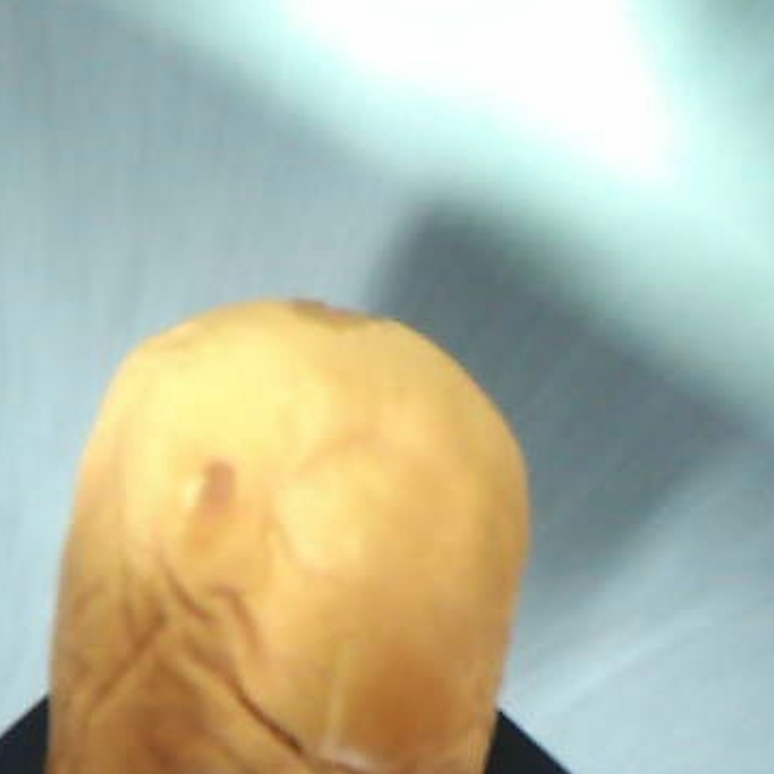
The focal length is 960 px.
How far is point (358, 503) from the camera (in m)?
0.088
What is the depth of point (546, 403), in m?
0.174
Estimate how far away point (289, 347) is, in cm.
9.6
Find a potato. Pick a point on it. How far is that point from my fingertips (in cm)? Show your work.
Where the fingertips would meet: at (253, 700), depth ≈ 12.3 cm
Potato: at (293, 559), depth ≈ 8.6 cm
Ahead = object depth − fingertip depth = 8.6 − 12.3 = -3.7 cm
Right of the fingertips ≈ 0.3 cm
Down from the fingertips ≈ -2.2 cm
Distance = √(ahead² + right² + down²) = √((-3.7)² + 0.3² + (-2.2)²) = 4.3 cm
